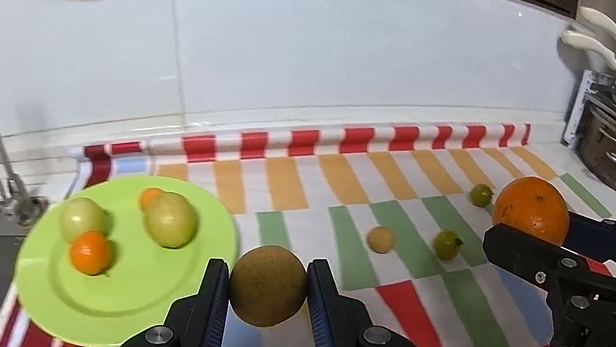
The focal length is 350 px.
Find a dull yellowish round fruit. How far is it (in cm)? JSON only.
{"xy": [269, 277], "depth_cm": 11.1}
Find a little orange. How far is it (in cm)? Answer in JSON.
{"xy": [531, 205], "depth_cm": 12.8}
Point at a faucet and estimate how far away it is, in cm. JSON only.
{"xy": [23, 207], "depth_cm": 37.1}
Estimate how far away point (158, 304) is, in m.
0.26
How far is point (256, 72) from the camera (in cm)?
42.7
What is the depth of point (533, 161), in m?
0.47
